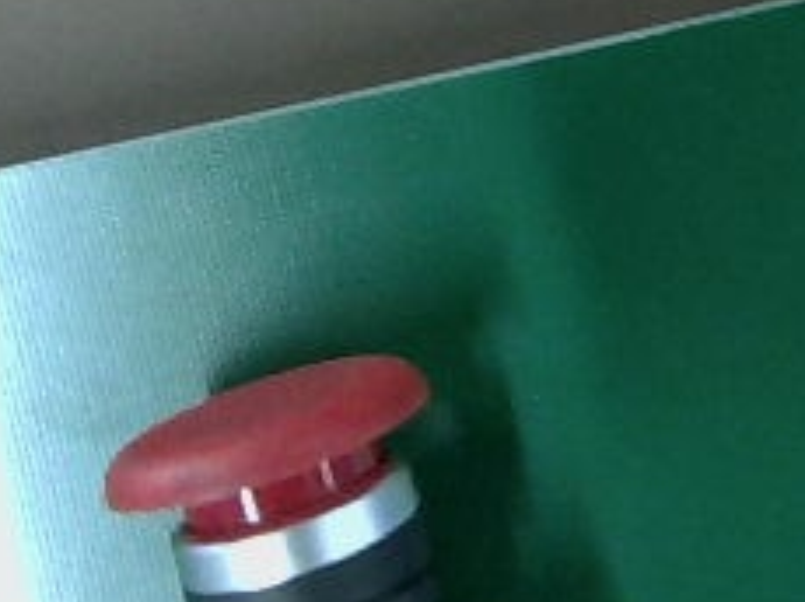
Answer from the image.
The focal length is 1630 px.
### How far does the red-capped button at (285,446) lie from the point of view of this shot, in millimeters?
195 mm from the camera.

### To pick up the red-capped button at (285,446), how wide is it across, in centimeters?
Around 1.8 cm across.

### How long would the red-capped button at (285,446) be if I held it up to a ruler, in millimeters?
close to 40 mm

